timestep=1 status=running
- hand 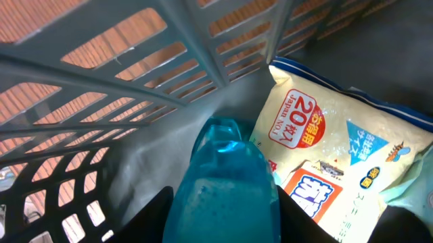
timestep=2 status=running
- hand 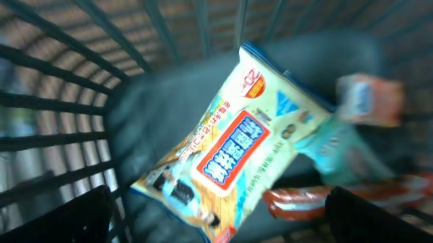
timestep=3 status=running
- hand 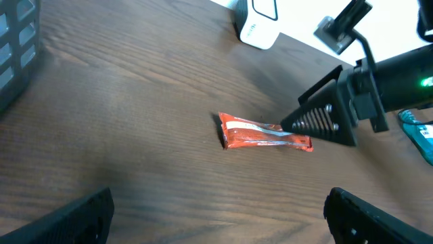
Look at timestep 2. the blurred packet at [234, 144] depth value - 0.242 m
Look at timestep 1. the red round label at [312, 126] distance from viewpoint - 0.151 m
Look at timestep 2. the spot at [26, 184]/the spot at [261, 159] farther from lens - the spot at [261, 159]
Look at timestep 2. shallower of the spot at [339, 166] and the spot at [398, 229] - the spot at [398, 229]
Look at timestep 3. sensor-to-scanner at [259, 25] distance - 0.466 m
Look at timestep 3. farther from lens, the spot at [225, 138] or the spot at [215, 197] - the spot at [225, 138]
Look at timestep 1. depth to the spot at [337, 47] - 0.183 m
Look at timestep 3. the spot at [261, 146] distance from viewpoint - 0.321 m
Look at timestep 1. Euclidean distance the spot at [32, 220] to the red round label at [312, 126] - 0.189 m
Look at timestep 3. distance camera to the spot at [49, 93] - 0.225 m
